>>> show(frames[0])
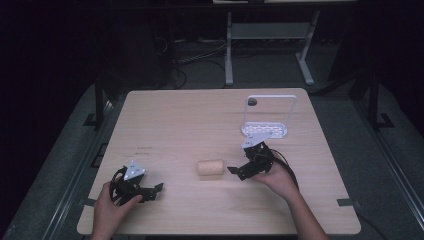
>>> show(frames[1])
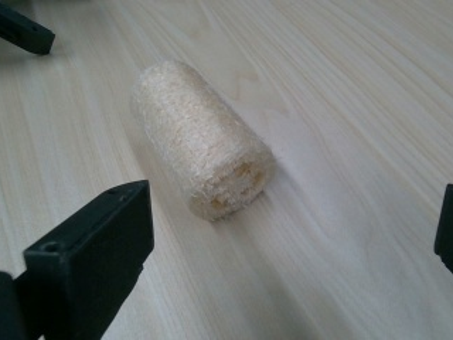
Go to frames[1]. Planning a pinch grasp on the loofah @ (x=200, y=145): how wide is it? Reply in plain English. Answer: Probably around 4.1 cm.
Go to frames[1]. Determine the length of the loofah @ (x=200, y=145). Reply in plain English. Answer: 8.7 cm.
